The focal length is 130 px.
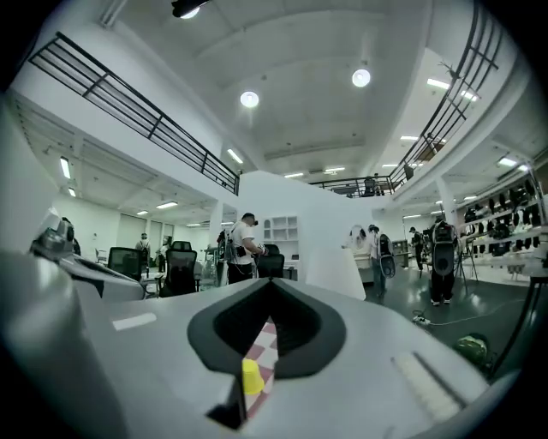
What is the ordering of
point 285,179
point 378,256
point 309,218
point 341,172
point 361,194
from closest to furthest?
point 378,256 → point 309,218 → point 285,179 → point 361,194 → point 341,172

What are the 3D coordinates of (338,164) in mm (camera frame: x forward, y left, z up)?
(6375, -3679, 2844)

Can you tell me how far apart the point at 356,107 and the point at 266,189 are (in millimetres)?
4366

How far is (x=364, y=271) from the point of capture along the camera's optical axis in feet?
7.75

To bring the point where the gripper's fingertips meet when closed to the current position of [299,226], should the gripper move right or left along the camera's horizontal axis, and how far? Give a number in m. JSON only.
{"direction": "right", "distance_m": 0.672}

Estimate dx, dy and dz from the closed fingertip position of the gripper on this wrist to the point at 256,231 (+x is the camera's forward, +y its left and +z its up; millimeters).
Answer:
(3253, 394, -367)

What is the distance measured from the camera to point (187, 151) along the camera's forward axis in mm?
2447

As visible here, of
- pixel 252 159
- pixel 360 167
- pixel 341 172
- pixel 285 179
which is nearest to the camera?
pixel 285 179

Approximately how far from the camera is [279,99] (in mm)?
3366

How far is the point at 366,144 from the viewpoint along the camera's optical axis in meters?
4.53

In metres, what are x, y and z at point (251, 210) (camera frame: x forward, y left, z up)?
(3.630, 0.579, 0.154)

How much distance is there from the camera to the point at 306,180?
7.32m

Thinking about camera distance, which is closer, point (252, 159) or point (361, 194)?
point (361, 194)

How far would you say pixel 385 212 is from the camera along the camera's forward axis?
4.04 m

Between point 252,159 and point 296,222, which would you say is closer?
point 296,222

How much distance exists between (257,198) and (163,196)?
2670mm

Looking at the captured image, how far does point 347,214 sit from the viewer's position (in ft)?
9.34

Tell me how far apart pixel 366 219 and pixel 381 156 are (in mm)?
3540

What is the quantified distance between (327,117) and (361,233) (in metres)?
4.27

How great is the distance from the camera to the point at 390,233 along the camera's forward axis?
388.3 centimetres

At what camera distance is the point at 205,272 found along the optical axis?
20.69 inches

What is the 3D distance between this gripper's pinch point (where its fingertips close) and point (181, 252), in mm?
2184

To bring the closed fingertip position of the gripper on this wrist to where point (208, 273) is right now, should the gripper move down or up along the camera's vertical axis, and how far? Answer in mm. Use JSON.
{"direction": "down", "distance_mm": 208}

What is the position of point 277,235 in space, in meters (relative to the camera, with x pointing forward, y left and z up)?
(3.175, -0.152, -0.482)

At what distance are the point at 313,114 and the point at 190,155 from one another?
4310mm

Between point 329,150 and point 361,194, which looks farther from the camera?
point 329,150

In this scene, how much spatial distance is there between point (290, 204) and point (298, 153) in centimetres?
379.4
